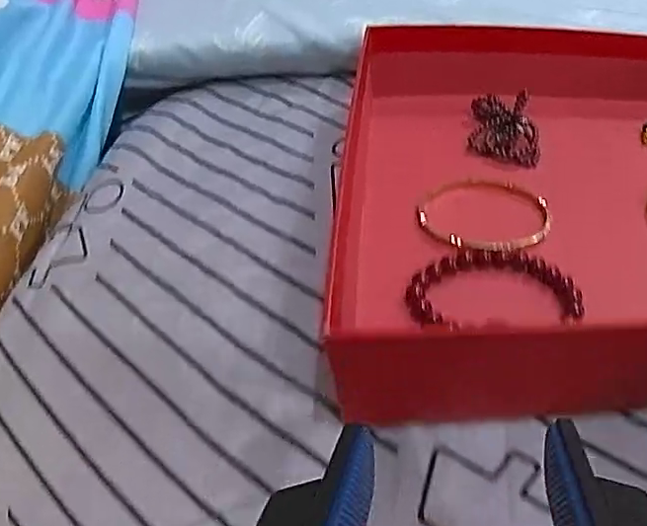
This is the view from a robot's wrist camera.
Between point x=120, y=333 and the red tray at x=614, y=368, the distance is 19 centimetres.
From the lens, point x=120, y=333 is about 24 centimetres away.
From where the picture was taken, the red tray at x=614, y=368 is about 17 centimetres away.
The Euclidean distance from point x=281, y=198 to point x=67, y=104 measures 17 centimetres.
